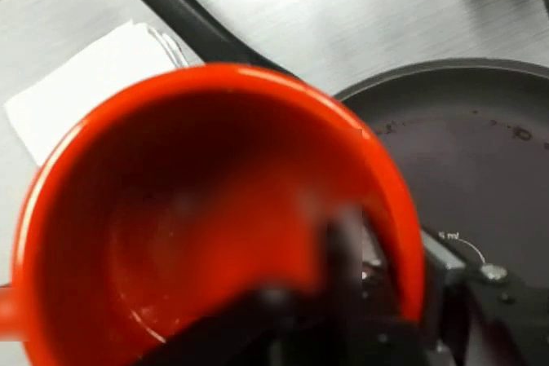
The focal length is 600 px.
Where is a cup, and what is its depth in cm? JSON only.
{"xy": [145, 211], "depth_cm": 20.2}
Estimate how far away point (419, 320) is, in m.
0.139
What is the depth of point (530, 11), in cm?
40.1
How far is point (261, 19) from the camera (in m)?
0.441
